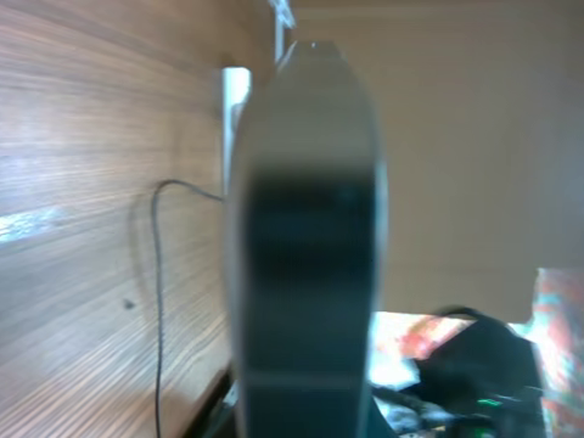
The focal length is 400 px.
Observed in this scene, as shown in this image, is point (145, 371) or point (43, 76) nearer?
point (43, 76)

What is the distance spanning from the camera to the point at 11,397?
290 mm

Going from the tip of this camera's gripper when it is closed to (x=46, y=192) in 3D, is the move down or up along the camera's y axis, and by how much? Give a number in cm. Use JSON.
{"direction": "up", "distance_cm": 5.4}

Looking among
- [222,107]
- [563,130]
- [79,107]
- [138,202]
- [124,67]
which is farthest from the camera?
[563,130]

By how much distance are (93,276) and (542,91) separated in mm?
992

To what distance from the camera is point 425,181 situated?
98.0 centimetres

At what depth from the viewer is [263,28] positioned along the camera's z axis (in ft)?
2.598

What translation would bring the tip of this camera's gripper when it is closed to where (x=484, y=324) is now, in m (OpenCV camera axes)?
(0.133, 0.040, 0.176)

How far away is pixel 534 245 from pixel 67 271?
102.2 centimetres

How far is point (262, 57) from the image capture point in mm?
792

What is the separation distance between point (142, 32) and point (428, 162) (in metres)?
0.743

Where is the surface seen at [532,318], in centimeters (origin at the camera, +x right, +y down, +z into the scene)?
(63.3, 26.1, 100.2)

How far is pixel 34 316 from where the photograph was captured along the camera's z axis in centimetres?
30.6

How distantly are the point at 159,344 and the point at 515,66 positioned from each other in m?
0.936

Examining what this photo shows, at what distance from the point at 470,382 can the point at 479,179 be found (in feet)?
2.660

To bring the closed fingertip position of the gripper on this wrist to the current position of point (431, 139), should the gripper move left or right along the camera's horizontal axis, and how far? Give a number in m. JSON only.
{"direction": "right", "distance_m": 0.340}

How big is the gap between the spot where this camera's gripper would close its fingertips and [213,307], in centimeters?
55.0

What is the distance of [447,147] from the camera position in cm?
95.3

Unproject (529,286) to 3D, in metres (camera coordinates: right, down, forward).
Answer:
(0.618, 0.175, 0.989)

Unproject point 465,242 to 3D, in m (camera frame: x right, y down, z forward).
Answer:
(0.448, 0.061, 0.996)

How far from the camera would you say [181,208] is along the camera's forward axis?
515 mm

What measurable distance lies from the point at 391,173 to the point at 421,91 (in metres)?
0.207

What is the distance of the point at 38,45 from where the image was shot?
300 millimetres

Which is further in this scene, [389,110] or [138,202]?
[389,110]

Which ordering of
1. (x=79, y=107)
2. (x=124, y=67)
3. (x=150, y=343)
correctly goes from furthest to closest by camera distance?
(x=150, y=343) > (x=124, y=67) > (x=79, y=107)

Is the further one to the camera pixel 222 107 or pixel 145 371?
pixel 222 107

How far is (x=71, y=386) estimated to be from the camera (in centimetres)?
34.4
